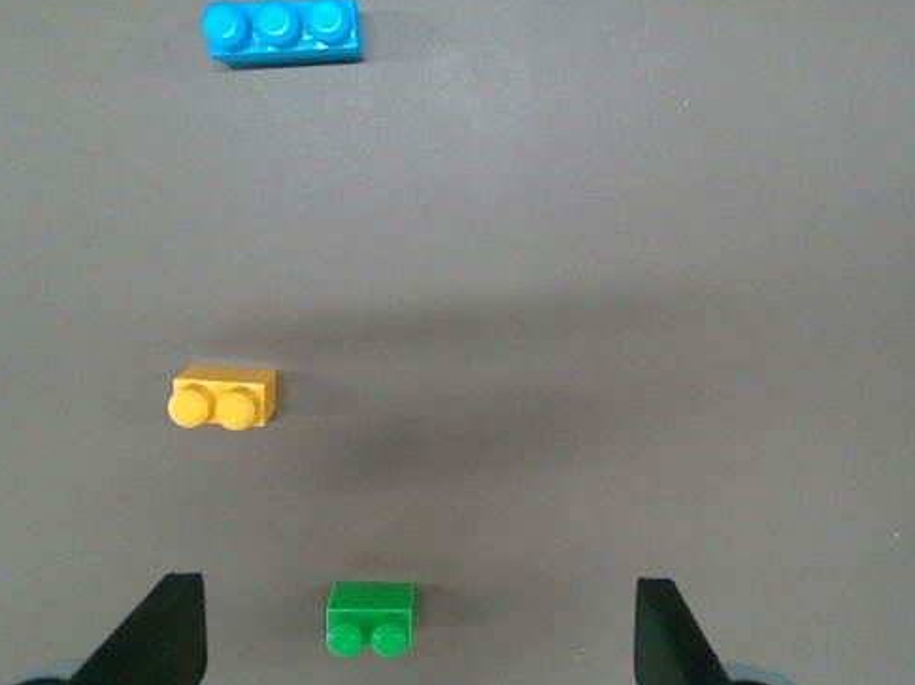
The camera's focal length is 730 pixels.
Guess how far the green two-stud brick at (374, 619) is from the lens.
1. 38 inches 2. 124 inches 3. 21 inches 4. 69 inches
3.
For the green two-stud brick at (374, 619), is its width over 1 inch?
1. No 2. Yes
2.
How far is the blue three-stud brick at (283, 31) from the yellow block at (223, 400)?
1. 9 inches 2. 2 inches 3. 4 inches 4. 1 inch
1.
